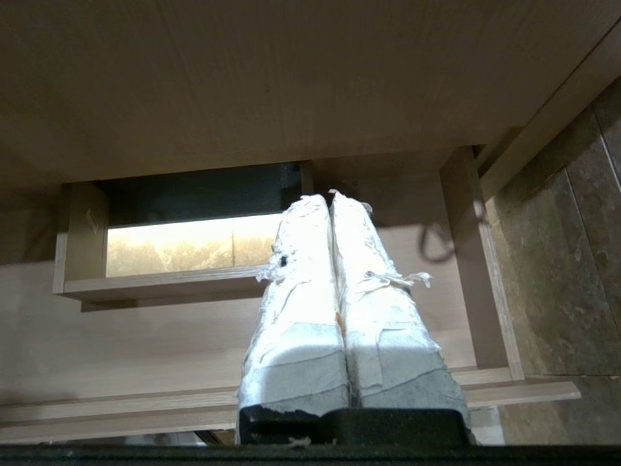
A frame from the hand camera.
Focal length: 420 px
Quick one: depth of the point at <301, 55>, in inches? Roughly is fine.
Estimated at 16 inches.
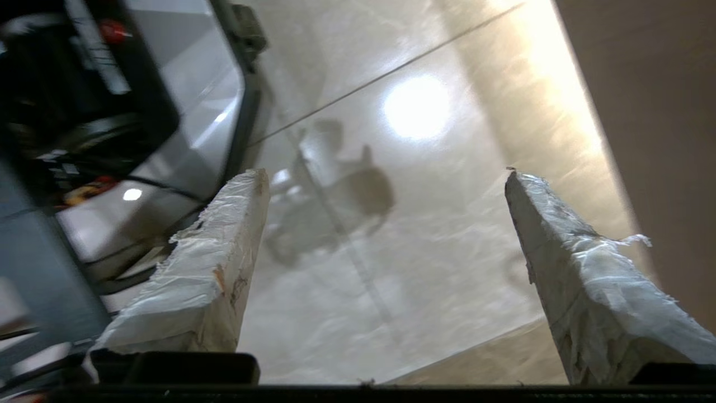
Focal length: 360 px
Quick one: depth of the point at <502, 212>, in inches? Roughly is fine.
Estimated at 27 inches.
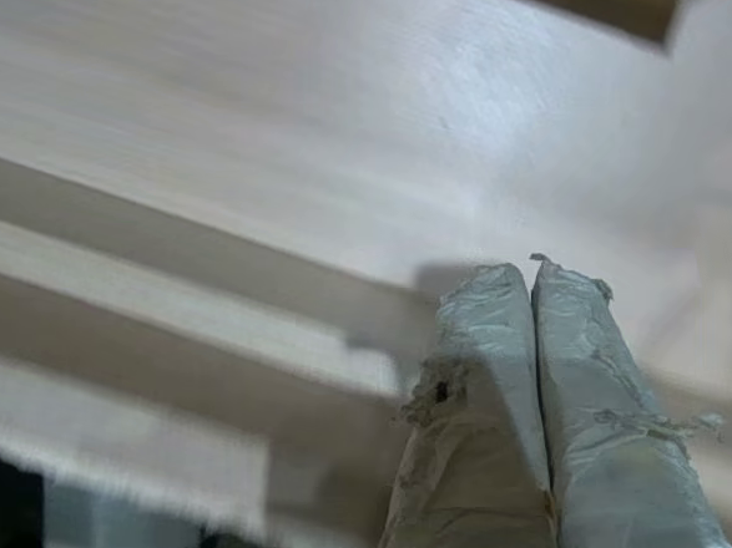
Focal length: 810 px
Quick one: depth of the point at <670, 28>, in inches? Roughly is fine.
Estimated at 15 inches.
